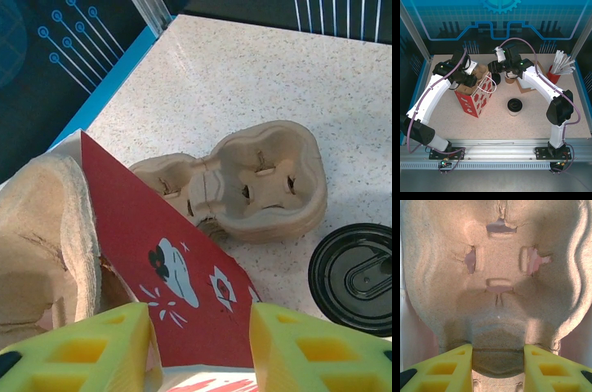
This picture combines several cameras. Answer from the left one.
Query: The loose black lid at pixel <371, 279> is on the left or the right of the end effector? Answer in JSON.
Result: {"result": "right"}
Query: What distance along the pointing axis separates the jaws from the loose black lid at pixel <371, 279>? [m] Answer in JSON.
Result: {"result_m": 0.140}
